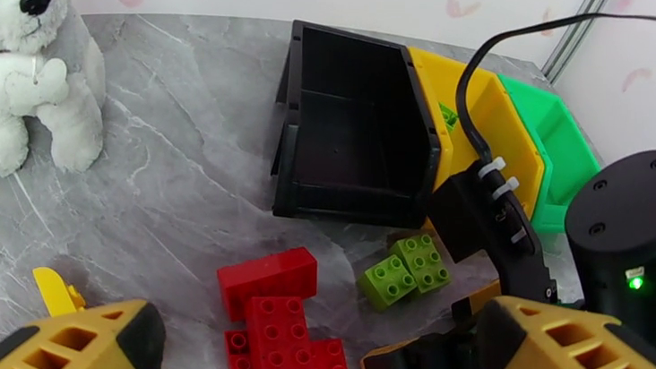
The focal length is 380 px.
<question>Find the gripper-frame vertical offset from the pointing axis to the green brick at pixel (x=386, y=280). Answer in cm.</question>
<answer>down by 12.6 cm</answer>
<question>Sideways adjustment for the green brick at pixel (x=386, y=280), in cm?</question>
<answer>right by 4.5 cm</answer>
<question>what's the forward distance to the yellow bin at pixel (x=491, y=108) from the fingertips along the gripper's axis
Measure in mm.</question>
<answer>303 mm</answer>
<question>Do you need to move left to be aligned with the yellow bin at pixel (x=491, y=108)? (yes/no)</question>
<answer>no</answer>
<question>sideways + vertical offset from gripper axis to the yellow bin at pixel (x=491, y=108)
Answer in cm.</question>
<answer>right by 18.8 cm, then down by 6.5 cm</answer>
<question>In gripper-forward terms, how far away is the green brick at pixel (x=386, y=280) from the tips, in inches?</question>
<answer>4.9 in</answer>
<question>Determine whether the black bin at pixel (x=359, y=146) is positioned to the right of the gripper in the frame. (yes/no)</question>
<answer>yes</answer>
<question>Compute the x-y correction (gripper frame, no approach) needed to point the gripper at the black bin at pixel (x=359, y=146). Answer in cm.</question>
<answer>right by 3.5 cm, then down by 9.0 cm</answer>
